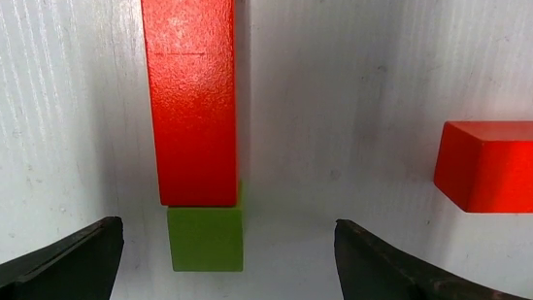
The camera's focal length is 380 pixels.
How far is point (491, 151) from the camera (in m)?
0.115
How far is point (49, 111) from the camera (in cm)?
13.8
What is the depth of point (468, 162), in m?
0.121
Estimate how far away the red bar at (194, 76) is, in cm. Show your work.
Real size ≈ 2.4 cm
Edge pixels: (149, 78), (234, 76)
Size in pixels = √((234 − 149)² + (78 − 76)²) = 85 px
Depth = focal length × real size ÷ size in pixels = 380 × 2.4 ÷ 85 = 10.7 cm
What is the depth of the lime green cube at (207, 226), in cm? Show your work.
Real size ≈ 2.5 cm
Edge pixels: (168, 226), (243, 226)
Size in pixels = 243 − 168 = 75 px
Depth = focal length × real size ÷ size in pixels = 380 × 2.5 ÷ 75 = 12.7 cm
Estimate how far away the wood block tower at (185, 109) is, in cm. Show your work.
Real size ≈ 2.5 cm
Edge pixels: (152, 111), (235, 108)
Size in pixels = √((235 − 152)² + (111 − 108)²) = 83 px
Depth = focal length × real size ÷ size in pixels = 380 × 2.5 ÷ 83 = 11.4 cm
